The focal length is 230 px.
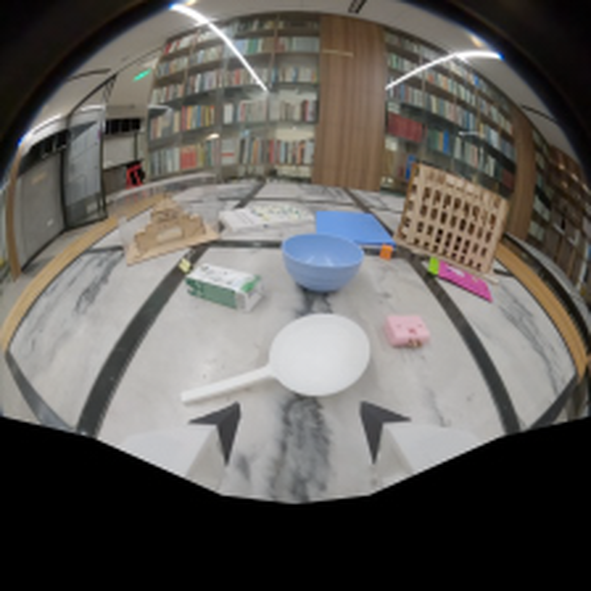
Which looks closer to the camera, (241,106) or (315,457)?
(315,457)

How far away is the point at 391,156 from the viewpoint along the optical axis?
186.5 centimetres

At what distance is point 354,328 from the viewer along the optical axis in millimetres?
274

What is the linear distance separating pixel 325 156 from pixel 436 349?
216.4 cm

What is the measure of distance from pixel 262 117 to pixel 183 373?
2327 millimetres

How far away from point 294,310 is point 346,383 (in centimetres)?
17.2

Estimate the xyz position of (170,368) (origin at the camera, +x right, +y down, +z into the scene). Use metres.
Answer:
(-0.162, 0.092, 0.256)

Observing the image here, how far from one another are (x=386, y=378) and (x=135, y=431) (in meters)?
0.309

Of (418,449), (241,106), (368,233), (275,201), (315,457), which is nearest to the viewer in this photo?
(418,449)

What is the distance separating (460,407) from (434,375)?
64mm

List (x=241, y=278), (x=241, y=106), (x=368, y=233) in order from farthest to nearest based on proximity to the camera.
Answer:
1. (x=241, y=106)
2. (x=368, y=233)
3. (x=241, y=278)

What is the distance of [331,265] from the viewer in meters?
0.466

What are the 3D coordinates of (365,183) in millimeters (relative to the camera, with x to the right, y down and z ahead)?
(702, -1147, 2048)

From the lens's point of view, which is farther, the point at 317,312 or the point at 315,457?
the point at 317,312

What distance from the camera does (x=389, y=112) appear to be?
1.587 metres

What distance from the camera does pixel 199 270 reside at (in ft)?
1.275

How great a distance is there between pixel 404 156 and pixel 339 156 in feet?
2.343

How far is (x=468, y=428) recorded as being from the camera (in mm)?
185

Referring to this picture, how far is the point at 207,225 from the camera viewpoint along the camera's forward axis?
23.54 inches

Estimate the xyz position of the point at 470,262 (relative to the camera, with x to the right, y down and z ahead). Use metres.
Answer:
(0.550, -0.109, 0.562)

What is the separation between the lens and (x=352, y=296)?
1.345ft

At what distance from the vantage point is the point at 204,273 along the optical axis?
1.240 ft

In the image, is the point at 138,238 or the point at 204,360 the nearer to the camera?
the point at 204,360
